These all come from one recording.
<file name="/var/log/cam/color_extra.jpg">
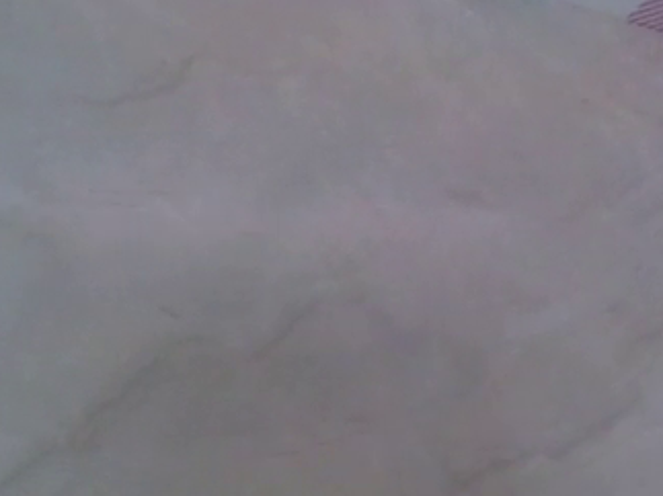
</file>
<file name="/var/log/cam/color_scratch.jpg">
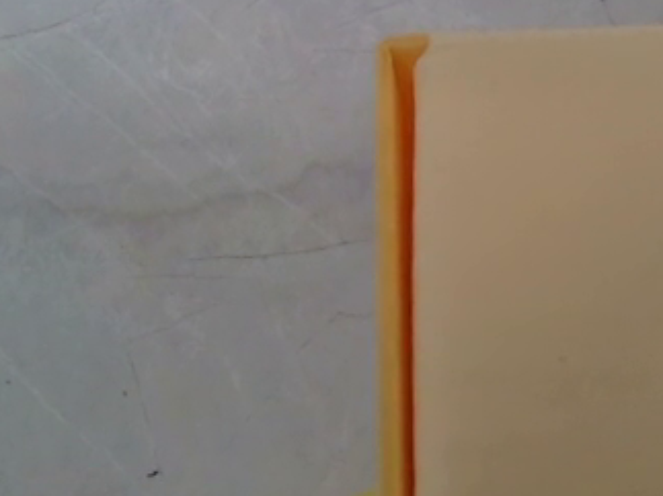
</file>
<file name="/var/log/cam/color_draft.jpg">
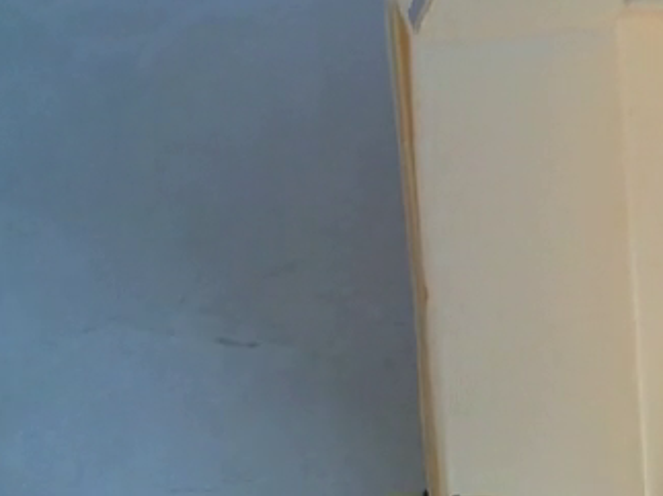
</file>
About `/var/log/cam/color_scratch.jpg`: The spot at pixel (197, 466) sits 15.2 centimetres from the camera.
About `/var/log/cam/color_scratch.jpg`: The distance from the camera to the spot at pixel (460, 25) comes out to 17.4 centimetres.
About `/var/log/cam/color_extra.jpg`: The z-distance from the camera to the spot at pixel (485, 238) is 46.1 centimetres.
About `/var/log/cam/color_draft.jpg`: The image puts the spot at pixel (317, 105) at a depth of 16.4 centimetres.
